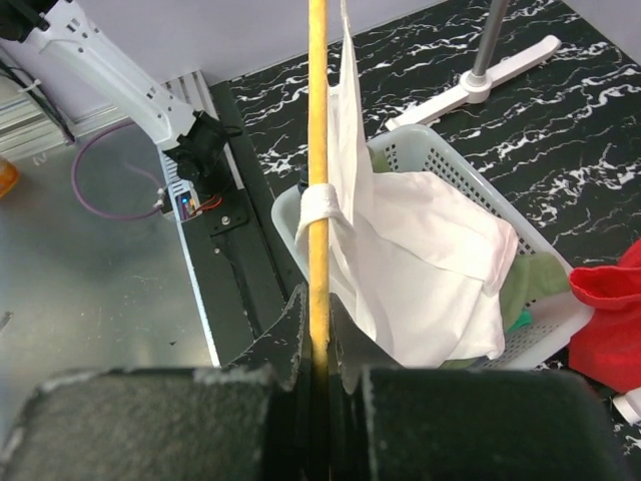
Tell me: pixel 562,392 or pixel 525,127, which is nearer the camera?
pixel 562,392

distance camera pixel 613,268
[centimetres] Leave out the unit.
35.1

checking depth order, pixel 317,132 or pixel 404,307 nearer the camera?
pixel 317,132

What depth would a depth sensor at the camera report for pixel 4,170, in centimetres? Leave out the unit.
73.8

